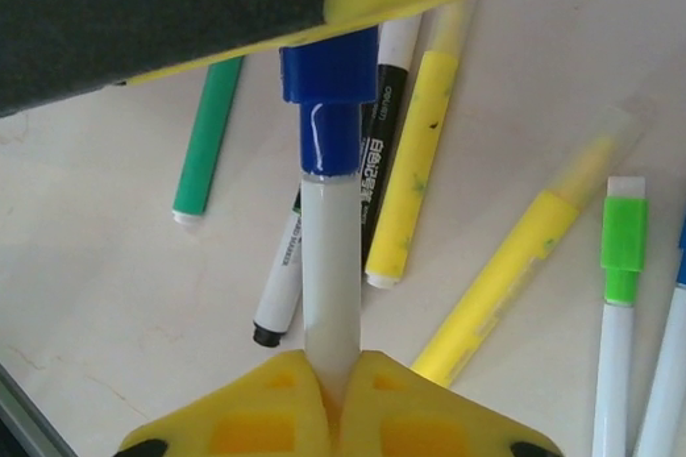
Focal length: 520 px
<question>Would the green pen located at (207, 133) appear on the right or left if this photo were shown mirrored?
A: right
B: left</question>
<answer>A</answer>
<question>If I'm looking into the lens and want the green-capped pen located at (623, 239) moved next to the green pen located at (207, 133), do I move it to my right or left?
A: left
B: right</question>
<answer>B</answer>
<question>To make the centring error on the green-capped pen located at (623, 239) worse, should the camera be rotated left or right?
A: right
B: left</question>
<answer>B</answer>
<question>In a depth map where nearer surfaces are rendered brighter, which of the green-capped pen located at (623, 239) or the green pen located at (207, 133) would appear brighter?
A: the green pen
B: the green-capped pen</question>
<answer>B</answer>
